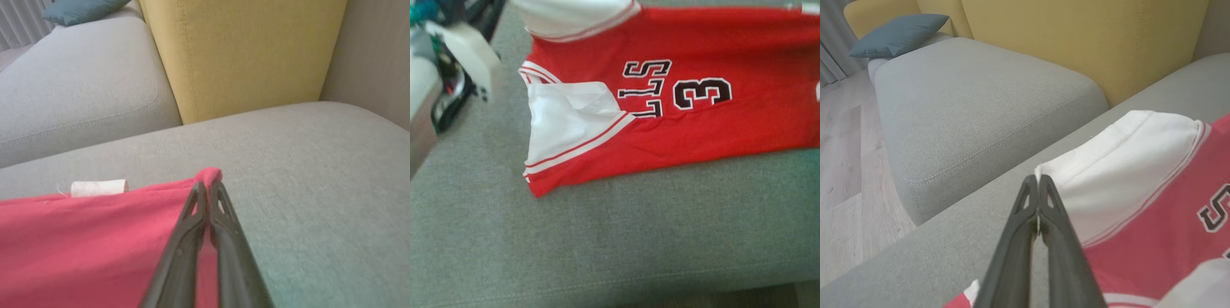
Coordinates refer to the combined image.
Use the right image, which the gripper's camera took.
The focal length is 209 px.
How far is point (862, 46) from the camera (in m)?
1.175
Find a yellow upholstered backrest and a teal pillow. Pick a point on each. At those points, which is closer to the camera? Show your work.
Yellow upholstered backrest: at (1084, 42), depth ≈ 58.0 cm
Teal pillow: at (901, 31), depth ≈ 115.9 cm
Comparison: 58.0 < 115.9
Closer to the camera: yellow upholstered backrest
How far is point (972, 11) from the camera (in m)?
1.080
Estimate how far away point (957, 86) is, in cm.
59.6
